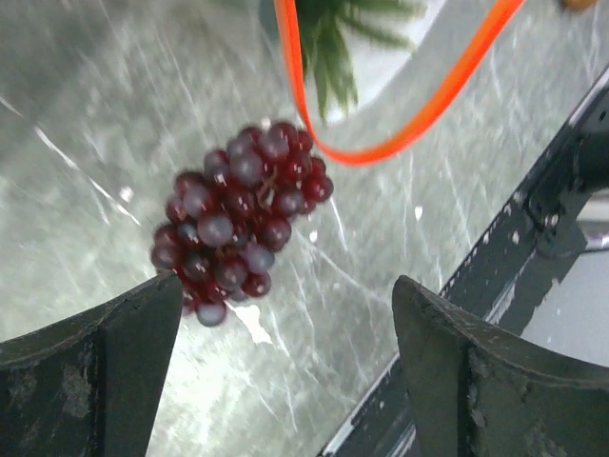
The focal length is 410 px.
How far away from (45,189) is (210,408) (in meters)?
0.190

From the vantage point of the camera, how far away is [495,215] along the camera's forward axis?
1.355 feet

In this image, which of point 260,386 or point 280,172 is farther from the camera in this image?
point 260,386

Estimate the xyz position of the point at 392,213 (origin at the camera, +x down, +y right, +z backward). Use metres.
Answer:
(-0.013, 0.077, -0.361)

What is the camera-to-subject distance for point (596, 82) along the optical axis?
46.9 centimetres

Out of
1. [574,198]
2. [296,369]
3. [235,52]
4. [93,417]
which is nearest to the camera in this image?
[93,417]

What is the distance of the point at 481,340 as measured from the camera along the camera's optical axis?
3.34 inches

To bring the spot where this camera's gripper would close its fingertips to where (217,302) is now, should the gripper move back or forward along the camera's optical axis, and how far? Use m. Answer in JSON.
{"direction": "forward", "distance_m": 0.105}

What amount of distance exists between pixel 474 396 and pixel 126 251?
24.9cm

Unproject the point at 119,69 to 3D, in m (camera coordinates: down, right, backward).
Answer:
(-0.104, -0.121, -0.267)

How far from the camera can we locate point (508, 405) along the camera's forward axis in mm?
64

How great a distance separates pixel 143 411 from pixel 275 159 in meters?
0.163

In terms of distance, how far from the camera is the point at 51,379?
0.234ft

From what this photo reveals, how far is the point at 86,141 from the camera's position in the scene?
0.856 ft

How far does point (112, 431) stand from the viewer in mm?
94

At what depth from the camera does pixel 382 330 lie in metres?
0.364

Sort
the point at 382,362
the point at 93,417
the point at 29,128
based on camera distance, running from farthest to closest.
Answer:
the point at 382,362
the point at 29,128
the point at 93,417

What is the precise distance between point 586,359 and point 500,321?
0.530 ft

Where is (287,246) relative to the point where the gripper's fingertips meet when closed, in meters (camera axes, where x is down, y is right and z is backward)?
(-0.005, -0.006, -0.173)

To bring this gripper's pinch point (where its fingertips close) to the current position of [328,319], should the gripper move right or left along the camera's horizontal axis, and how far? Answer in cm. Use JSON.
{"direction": "right", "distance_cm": 2.7}

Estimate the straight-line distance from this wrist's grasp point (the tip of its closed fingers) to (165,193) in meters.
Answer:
0.166

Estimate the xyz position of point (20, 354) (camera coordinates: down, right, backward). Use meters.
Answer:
(0.023, -0.052, -0.073)

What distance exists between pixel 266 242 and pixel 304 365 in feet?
0.434

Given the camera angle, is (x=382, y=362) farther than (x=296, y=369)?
Yes

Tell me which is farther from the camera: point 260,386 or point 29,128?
point 260,386

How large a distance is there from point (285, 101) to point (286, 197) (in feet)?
0.337

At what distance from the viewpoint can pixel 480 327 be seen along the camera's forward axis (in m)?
0.095
